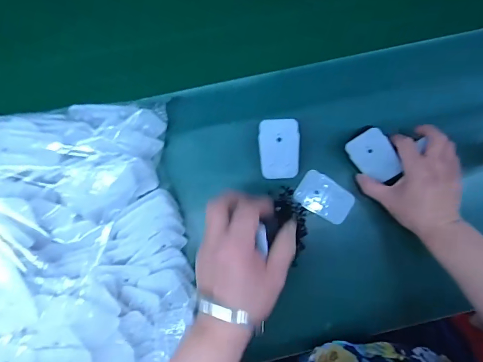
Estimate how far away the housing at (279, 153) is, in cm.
42.9
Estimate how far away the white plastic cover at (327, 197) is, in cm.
46.3
